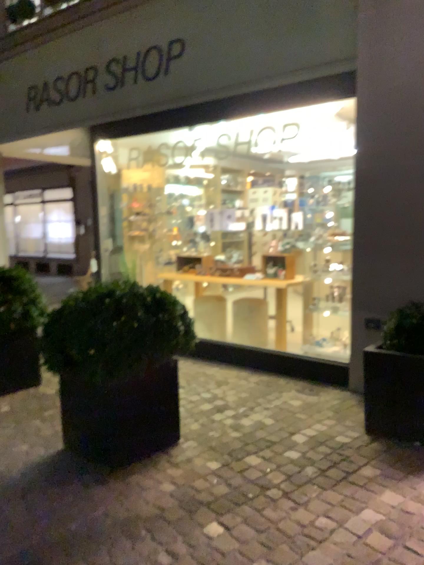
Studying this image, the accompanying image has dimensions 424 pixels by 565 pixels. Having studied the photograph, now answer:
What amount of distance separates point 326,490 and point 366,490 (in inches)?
7.3

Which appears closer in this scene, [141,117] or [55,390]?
[55,390]

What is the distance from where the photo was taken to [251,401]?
134 inches

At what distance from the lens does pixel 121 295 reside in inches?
98.2

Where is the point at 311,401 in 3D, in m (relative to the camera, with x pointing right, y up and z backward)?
(0.71, -0.88, -3.34)

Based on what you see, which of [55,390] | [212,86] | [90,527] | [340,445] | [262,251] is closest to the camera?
[90,527]

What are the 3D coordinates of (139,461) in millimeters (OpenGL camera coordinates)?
(-391, -1005, -2572)

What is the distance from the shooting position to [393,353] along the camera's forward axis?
106 inches

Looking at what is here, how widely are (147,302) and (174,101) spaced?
2.60 meters

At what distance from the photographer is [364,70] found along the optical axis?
3.31m

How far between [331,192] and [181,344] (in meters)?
2.61

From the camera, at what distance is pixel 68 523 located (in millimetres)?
2059

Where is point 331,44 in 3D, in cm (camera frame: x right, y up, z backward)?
(88, 170, -346)

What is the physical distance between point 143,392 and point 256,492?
2.63 ft

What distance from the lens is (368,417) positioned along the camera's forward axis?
283 cm

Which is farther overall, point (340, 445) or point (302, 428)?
point (302, 428)

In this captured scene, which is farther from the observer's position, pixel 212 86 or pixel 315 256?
pixel 315 256

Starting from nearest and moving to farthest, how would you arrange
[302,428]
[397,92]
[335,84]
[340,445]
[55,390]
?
[340,445] → [302,428] → [397,92] → [335,84] → [55,390]

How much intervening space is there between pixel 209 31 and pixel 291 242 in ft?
6.98

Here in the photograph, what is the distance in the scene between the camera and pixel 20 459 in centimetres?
269

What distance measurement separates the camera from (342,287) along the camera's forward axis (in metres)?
4.42

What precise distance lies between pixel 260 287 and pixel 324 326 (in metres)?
0.74

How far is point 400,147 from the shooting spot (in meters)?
3.19
